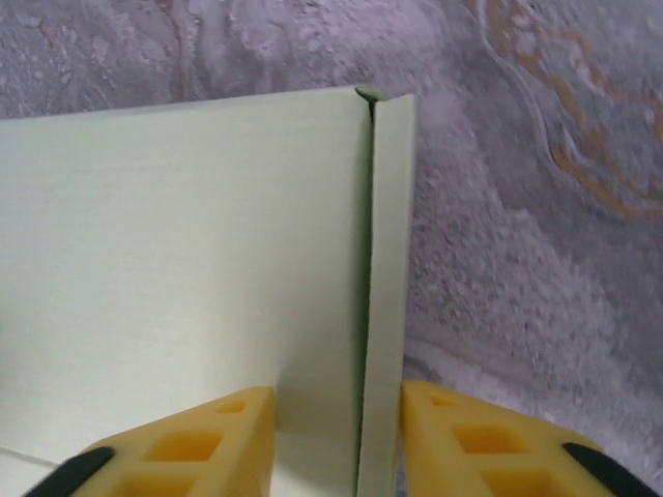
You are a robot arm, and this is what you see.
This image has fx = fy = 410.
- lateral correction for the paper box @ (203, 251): left
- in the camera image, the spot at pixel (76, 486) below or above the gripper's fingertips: below
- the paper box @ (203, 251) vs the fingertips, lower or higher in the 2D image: higher
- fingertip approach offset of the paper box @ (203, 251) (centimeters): 2.2
